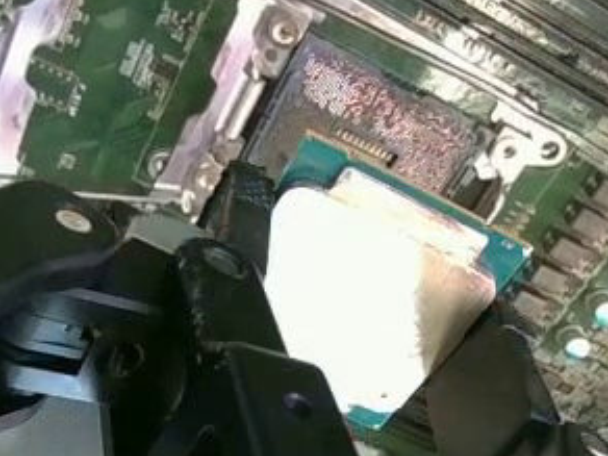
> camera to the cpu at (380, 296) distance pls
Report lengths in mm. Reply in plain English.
The cpu at (380, 296) appears at a camera distance of 144 mm.
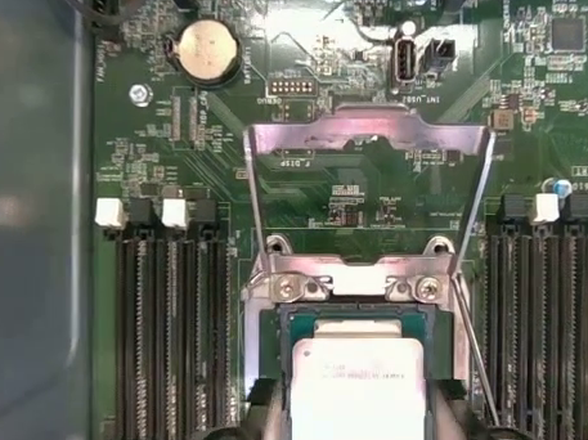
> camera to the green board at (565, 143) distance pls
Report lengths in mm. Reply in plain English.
The green board at (565, 143) appears at a camera distance of 167 mm.
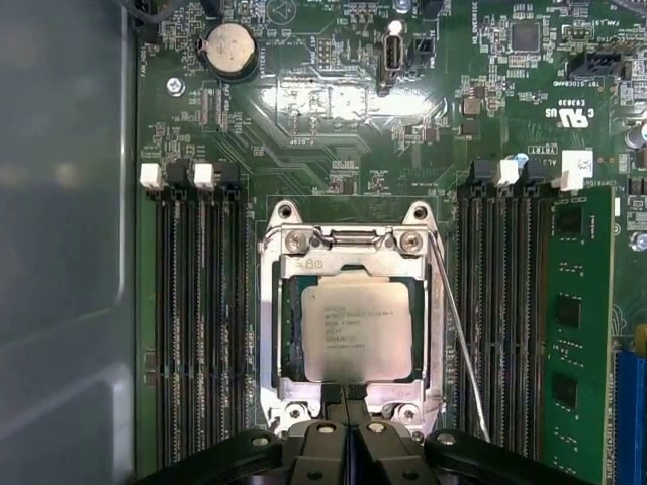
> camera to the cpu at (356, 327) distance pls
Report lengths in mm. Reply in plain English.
The cpu at (356, 327) appears at a camera distance of 159 mm.
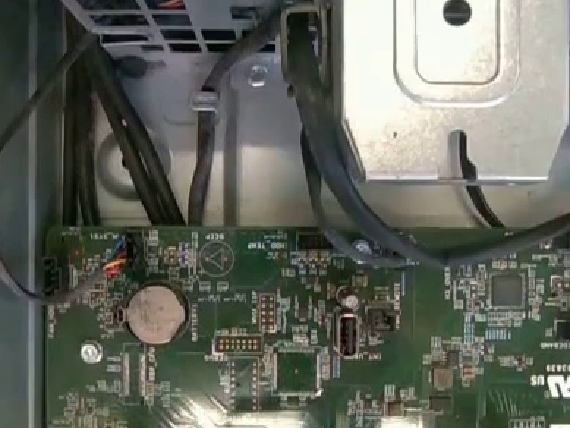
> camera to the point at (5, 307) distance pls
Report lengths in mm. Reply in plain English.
The point at (5, 307) appears at a camera distance of 176 mm.
